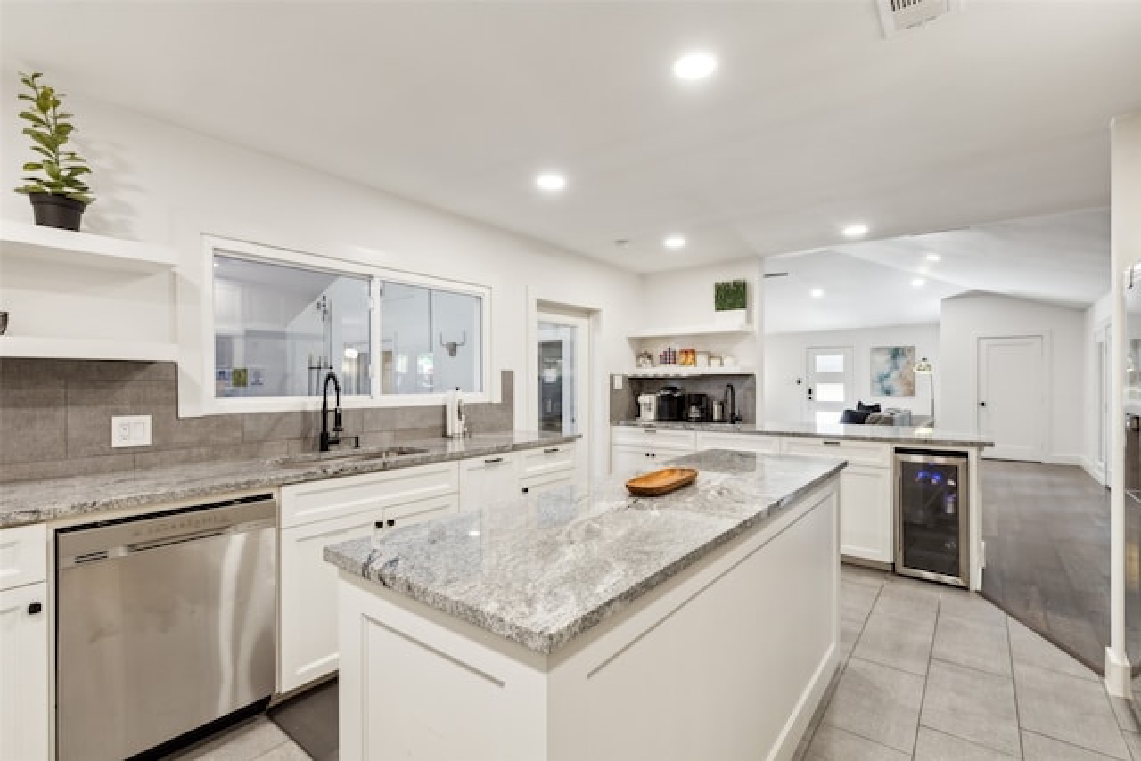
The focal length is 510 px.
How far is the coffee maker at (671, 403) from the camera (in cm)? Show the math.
Edge pixels: (670, 385), (670, 421)
Real size: about 35.3 cm
Size in the image = 421 - 385 = 36 px
Distance = focal length * real size / size in the image = 510 * 35.3 / 36 = 500.1 cm
